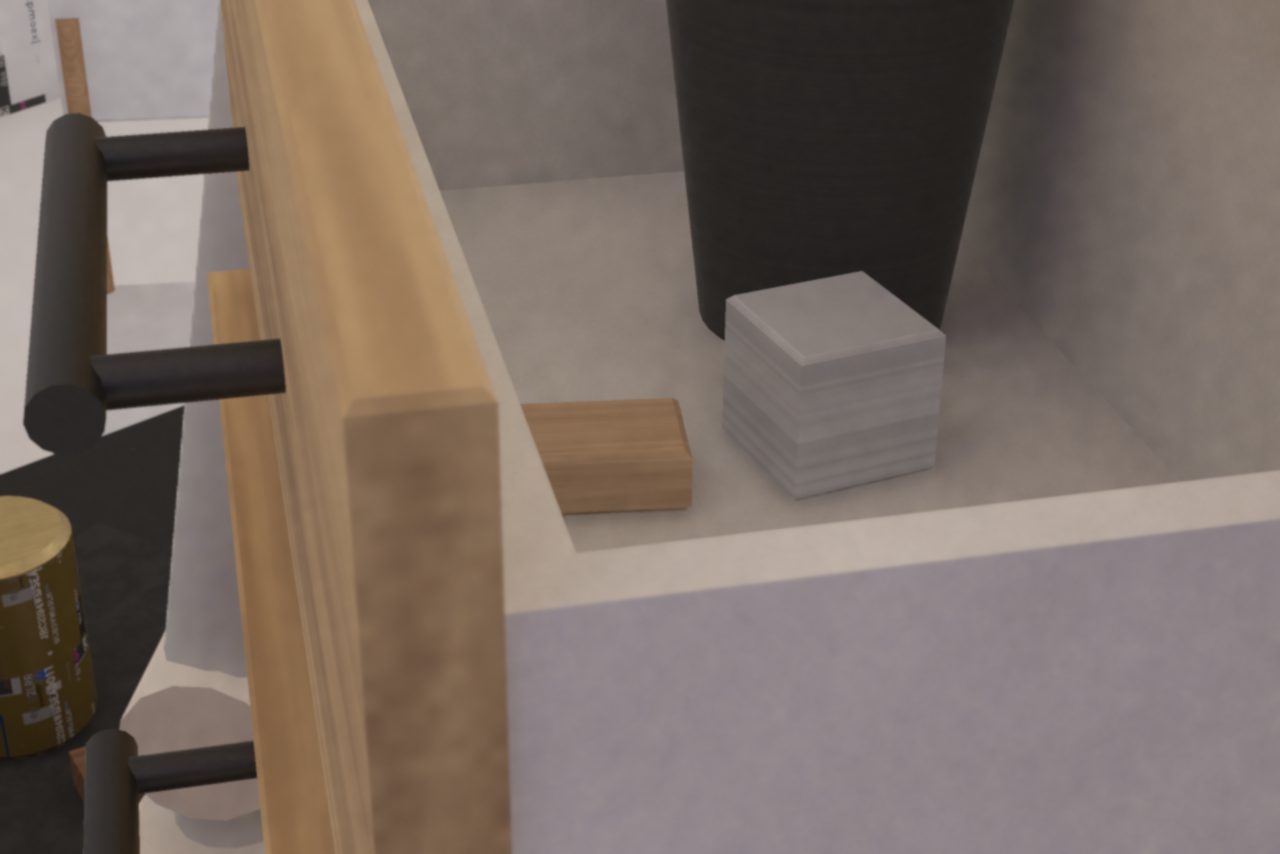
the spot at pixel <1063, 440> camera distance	15.2 inches.
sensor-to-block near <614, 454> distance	14.0 inches.
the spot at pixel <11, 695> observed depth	37.4 inches.
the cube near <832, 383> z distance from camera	14.0 inches.
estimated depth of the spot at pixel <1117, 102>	15.0 inches.
